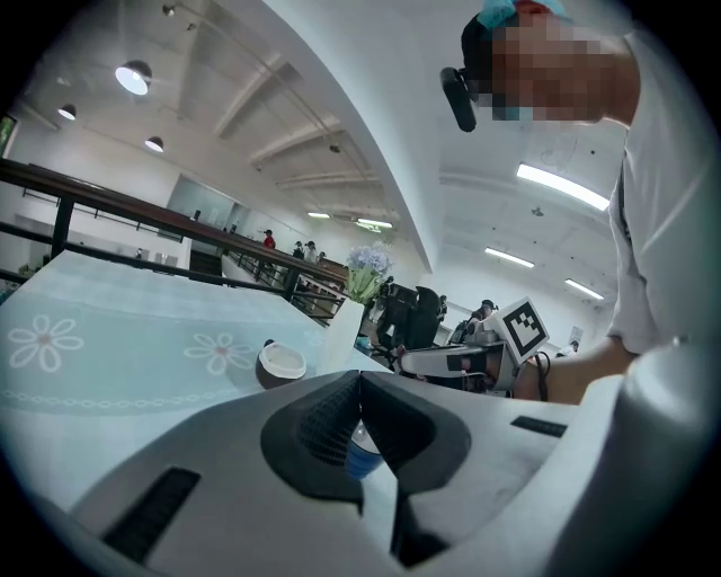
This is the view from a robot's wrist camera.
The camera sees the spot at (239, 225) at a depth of 193.1 inches.
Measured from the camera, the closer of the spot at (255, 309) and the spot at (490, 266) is the spot at (255, 309).
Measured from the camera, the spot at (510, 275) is 157.3 inches away.
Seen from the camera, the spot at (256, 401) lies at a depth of 2.4 inches.
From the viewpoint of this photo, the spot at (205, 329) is 13.6 inches away.
